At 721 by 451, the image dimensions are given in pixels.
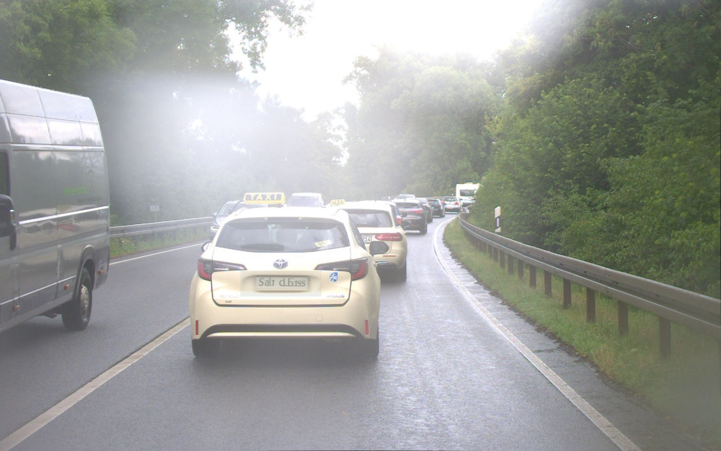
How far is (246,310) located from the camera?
11.1 m

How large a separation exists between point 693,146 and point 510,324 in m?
6.69

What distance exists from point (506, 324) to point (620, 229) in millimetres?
6875

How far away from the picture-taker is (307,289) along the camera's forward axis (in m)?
11.2

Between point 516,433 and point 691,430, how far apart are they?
1110 mm

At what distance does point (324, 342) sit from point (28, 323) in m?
3.03

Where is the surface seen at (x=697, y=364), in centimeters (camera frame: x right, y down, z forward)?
(304, 128, 1153)

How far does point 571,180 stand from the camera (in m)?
28.8

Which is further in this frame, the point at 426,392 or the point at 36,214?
the point at 36,214

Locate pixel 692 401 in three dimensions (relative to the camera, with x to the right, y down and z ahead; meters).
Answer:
(2.39, 1.28, 9.20)

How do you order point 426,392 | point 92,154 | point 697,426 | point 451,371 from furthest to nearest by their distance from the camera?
point 92,154, point 451,371, point 426,392, point 697,426

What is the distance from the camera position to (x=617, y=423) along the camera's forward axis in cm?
877

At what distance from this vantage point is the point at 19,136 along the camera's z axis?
485 inches

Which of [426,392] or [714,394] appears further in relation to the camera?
[426,392]

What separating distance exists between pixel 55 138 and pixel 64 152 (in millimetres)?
242

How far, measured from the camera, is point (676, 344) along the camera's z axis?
1341 cm

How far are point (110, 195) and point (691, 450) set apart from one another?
8988mm

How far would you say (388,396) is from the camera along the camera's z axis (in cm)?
993

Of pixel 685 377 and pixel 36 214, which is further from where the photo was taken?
pixel 36 214

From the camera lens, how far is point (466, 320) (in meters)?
16.4

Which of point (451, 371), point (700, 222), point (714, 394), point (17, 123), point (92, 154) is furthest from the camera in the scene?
point (700, 222)

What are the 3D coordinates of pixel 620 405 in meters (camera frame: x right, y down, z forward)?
(1.98, 1.38, 9.69)

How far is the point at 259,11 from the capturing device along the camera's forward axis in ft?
257
